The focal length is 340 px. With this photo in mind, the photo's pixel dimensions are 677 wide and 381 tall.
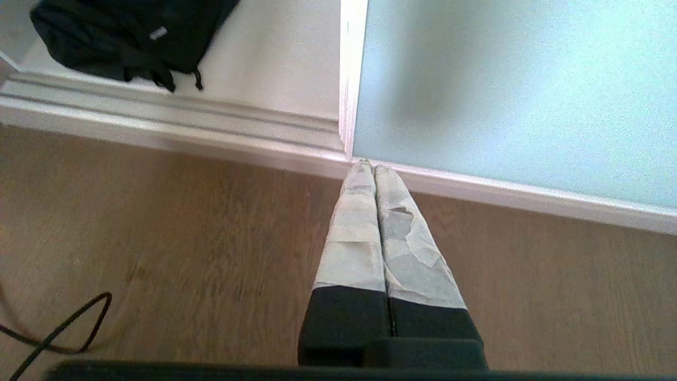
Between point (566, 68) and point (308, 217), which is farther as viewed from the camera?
point (308, 217)

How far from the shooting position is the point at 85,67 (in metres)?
0.693

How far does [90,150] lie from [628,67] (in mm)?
994

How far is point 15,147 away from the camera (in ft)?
2.524

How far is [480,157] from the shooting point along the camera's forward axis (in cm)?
62.6

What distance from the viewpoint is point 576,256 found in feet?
2.357

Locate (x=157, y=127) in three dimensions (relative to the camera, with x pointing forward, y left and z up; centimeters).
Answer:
(71.7, 38.5, 13.9)

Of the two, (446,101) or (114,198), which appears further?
(114,198)

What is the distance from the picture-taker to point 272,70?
0.769m

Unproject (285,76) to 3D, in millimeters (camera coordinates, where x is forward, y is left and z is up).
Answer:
(764, 121, 260)

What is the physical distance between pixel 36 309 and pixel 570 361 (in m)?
1.031

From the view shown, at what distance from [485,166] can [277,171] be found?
43.9 centimetres

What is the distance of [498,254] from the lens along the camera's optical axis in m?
0.718

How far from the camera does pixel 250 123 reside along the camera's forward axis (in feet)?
2.386

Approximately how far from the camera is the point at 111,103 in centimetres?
73.3

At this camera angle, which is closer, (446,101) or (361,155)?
(446,101)

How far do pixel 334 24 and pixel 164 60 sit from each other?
38.4 centimetres

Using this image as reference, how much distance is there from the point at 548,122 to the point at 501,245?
307mm

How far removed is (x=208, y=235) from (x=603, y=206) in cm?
82.9

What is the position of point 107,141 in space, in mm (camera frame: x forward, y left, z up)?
(784, 539, 119)

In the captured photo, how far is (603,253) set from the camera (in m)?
0.722
